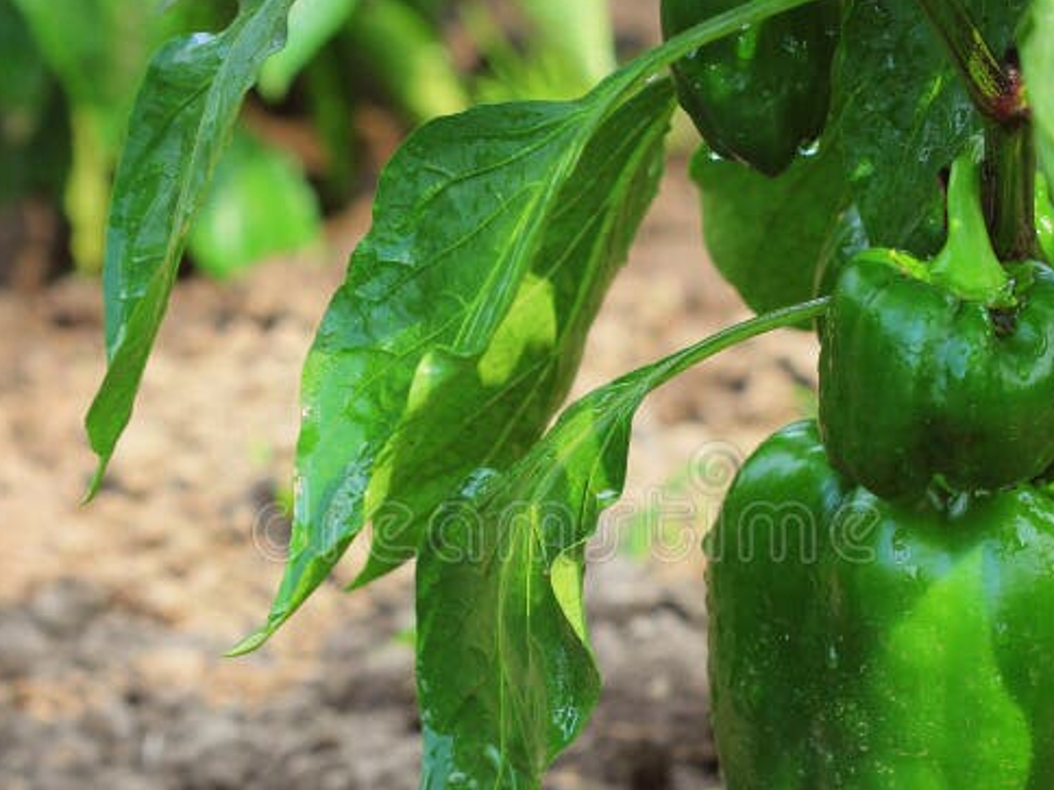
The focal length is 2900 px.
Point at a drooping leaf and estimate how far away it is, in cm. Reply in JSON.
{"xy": [519, 627], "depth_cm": 51.7}
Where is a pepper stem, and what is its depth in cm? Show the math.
Position in the image: (967, 238)
Edges: (961, 153), (972, 297)
Size in the image = √((972 − 961)² + (297 − 153)²) = 144 px
Physical size ≈ 2.4 cm
Distance from the camera = focal length × physical size / size in the image = 2900 × 2.4 / 144 = 48.3 cm
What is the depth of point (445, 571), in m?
0.53
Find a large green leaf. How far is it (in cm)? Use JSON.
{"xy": [473, 299], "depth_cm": 50.8}
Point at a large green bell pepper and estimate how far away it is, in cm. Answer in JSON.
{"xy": [922, 697], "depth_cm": 53.3}
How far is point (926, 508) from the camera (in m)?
0.53
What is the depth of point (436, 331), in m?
0.51
